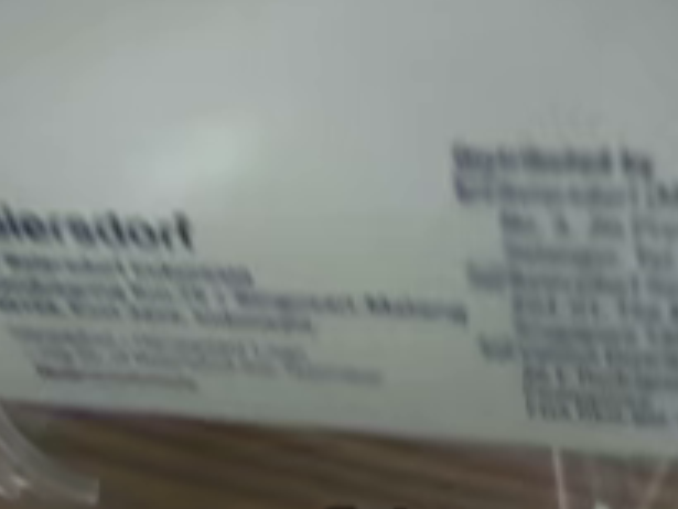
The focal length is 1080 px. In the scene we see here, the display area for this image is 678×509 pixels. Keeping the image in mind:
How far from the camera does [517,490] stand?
0.163m

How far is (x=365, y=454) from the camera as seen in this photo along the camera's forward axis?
0.164 m

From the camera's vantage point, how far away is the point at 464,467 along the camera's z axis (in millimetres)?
162

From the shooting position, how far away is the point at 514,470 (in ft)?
0.526

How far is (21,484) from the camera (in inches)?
7.12

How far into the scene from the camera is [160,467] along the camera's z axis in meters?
0.173

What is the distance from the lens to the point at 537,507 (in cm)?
16.3

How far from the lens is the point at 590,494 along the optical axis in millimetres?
160

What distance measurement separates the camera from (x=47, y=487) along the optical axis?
0.591 ft
